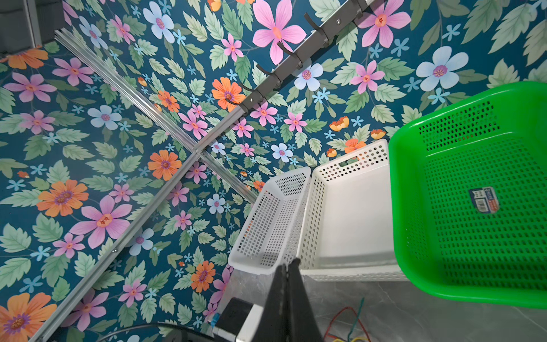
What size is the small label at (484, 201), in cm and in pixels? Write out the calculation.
Physical size ~ 4.8 cm
Edge pixels: (481, 188), (488, 213)
Apparent size = sqrt((488 - 481)**2 + (213 - 188)**2) = 26 px
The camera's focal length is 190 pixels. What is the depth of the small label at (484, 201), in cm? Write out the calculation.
Depth = focal length * physical size / apparent size = 190 * 4.8 / 26 = 35.1 cm
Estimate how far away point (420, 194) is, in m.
0.439
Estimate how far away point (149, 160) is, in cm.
76.0
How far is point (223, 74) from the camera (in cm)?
57.3
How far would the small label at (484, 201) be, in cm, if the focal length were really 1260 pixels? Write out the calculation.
Depth = focal length * physical size / apparent size = 1260 * 4.8 / 26 = 232.6 cm
